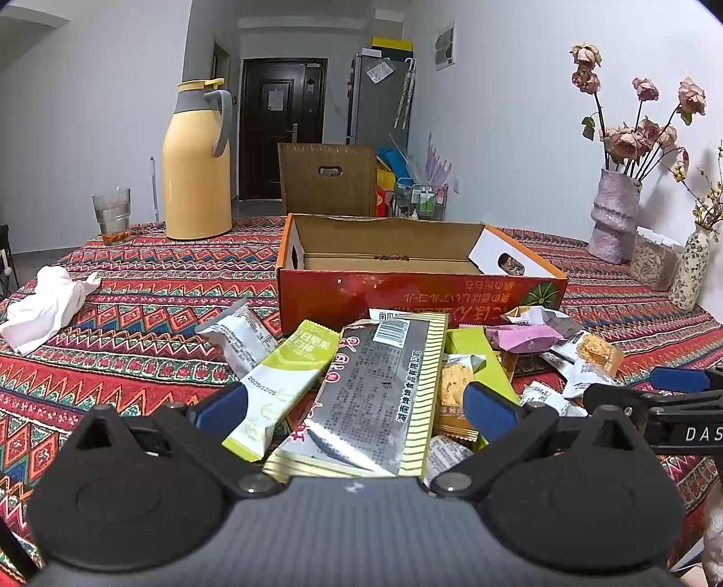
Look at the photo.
Measured from the camera, the farther of the yellow thermos jug at pixel (197, 163) and the open orange cardboard box at pixel (420, 294) is the yellow thermos jug.
The camera is separated from the point at (627, 354) by 12.7 in.
Of the point at (285, 167) and the point at (177, 292), the camera is farther from the point at (285, 167).
Looking through the camera, the point at (529, 64) is about 41.9 in away.
Measured in 3D, the distance from the open orange cardboard box at pixel (420, 294) to the yellow thermos jug at pixel (197, 163) is 18.3 in.
The range from the camera to the point at (99, 190) is 86.3 in.
In the depth comparison of the point at (487, 90) and the point at (242, 177), the closer one is the point at (487, 90).
